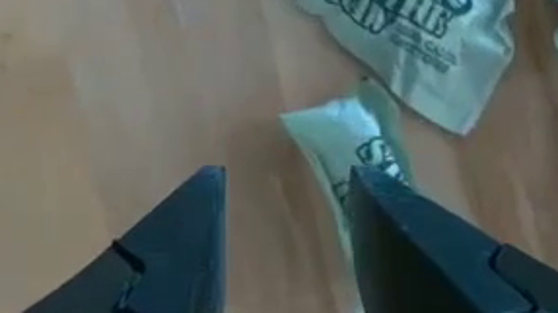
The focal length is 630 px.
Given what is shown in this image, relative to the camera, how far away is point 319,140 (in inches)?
4.96

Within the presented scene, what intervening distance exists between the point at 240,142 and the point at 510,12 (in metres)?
0.061

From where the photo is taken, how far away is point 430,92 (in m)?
0.129

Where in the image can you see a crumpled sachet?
(347, 152)

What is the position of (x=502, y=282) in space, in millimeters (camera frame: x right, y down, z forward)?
(24, 13, 71)

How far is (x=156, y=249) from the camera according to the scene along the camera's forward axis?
0.246ft

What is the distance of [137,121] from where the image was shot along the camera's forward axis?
0.134 m

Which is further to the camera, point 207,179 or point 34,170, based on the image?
point 34,170

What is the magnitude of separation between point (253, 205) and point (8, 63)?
0.201ft

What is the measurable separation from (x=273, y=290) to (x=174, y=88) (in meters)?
0.047

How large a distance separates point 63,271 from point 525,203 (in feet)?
0.321

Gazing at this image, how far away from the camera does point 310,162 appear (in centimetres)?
13.1

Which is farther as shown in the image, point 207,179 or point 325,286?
point 325,286

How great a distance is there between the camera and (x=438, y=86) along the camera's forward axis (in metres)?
0.129

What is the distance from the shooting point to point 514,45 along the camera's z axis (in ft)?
0.434

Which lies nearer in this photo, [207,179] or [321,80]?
[207,179]

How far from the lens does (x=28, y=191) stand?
13.5cm

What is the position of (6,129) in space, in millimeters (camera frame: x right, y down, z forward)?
(-59, -6, 135)
